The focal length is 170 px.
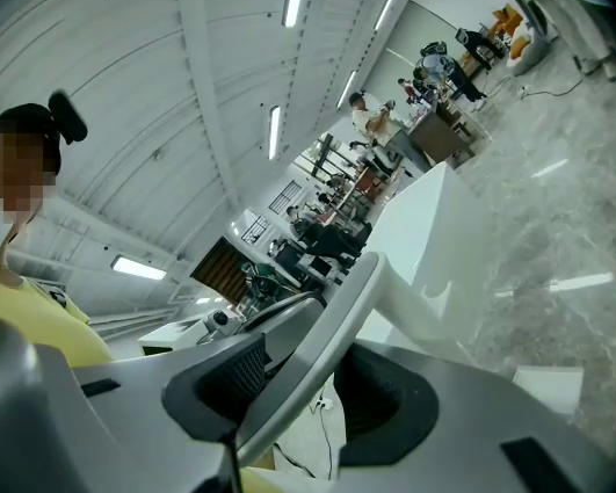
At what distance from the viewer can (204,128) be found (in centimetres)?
181.8

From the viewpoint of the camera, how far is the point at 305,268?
11.736ft

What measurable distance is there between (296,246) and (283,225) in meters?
0.596

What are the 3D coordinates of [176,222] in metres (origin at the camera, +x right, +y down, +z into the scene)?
(-2.212, -0.424, 2.508)

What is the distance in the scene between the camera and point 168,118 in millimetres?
1288

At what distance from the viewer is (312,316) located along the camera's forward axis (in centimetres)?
14.0

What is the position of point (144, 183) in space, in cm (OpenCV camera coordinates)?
(-191.9, -75.8, 152.2)

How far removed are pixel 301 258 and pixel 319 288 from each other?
31.41 inches

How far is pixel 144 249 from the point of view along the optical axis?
2.016 metres

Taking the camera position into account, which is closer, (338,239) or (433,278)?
(433,278)

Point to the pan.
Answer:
(551,388)

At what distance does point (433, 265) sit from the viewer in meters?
0.682

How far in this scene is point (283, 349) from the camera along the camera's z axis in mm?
129

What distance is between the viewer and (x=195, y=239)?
3369 mm

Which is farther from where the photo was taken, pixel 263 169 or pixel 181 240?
pixel 263 169

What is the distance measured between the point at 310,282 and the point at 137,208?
3.390 metres

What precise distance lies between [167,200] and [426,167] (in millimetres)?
3672

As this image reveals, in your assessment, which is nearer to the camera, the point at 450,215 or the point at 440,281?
the point at 440,281

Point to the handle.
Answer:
(326,326)
